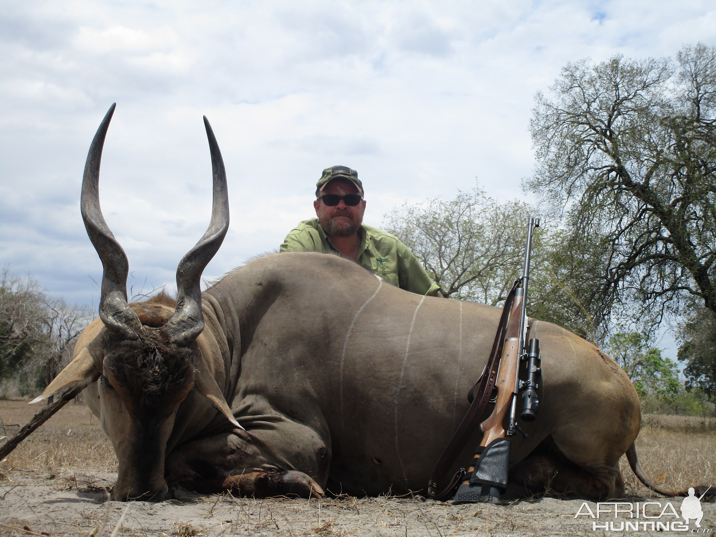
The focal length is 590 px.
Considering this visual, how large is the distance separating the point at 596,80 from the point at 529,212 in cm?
779

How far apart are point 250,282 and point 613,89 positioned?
17.2 metres

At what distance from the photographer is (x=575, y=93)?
18625mm

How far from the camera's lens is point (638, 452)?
632 cm

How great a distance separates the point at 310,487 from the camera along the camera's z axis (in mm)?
3211

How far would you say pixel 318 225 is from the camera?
5.93 metres

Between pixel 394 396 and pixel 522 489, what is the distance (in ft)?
2.97

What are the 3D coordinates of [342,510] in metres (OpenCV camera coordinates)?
(-0.07, 1.20, 2.92)

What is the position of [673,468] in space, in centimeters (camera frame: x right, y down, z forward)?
(261, 166, 488)

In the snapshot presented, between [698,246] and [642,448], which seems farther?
[698,246]

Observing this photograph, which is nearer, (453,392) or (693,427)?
(453,392)

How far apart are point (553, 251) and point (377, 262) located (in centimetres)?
1292

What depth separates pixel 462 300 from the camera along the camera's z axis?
4152 mm

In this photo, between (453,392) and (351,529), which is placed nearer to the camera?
(351,529)

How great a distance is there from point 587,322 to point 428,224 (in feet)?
44.1

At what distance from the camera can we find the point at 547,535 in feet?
7.73

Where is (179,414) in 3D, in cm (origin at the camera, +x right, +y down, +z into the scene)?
(-94, 77, 313)

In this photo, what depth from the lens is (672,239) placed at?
613 inches

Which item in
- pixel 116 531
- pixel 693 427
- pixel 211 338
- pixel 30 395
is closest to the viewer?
pixel 116 531

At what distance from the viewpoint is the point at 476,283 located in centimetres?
2523

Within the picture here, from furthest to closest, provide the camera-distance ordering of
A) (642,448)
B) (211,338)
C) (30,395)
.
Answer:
1. (30,395)
2. (642,448)
3. (211,338)

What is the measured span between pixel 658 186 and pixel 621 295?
306 cm

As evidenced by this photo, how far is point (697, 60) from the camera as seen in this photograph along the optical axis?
1644cm
